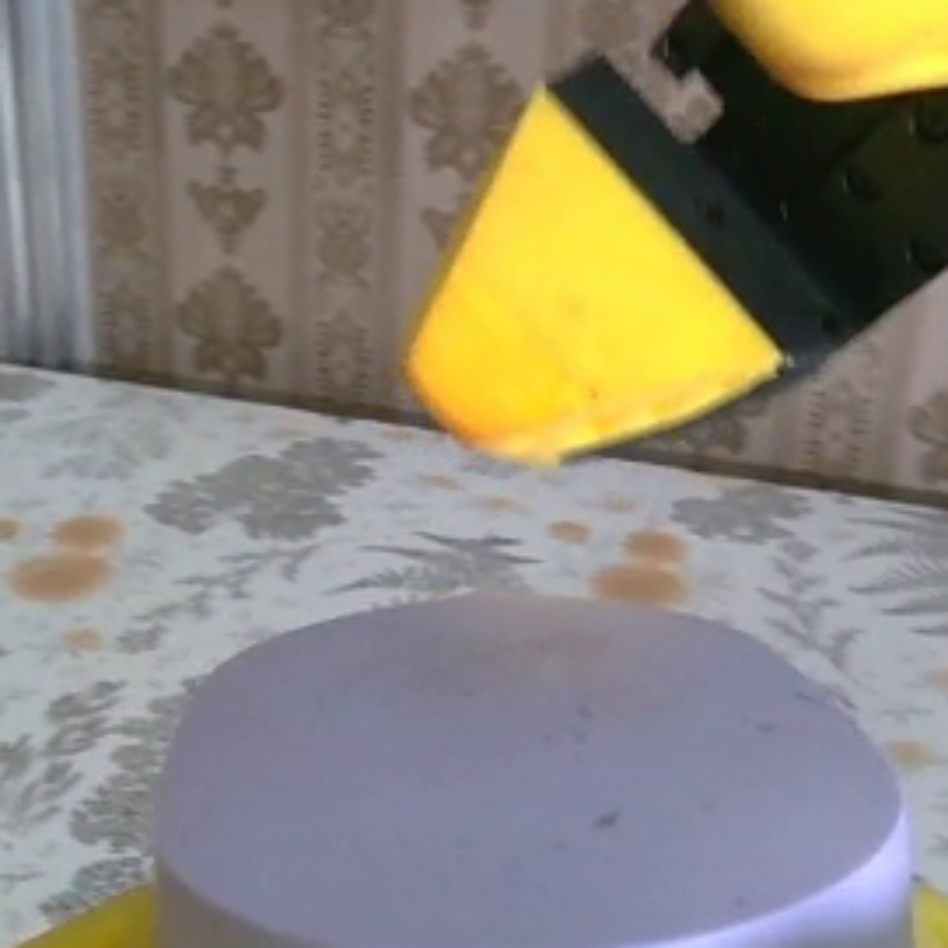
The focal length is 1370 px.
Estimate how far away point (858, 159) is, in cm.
20.9
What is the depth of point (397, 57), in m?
0.718
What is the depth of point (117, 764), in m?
0.443
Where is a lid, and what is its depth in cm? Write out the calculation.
Pixel: (522, 865)
Edges: (159, 867), (907, 867)
Size in pixels = 907 - 159 = 748 px
Real size ≈ 3.4 cm
Distance from the camera = focal length * real size / size in pixels = 1370 * 3.4 / 748 = 6.2 cm
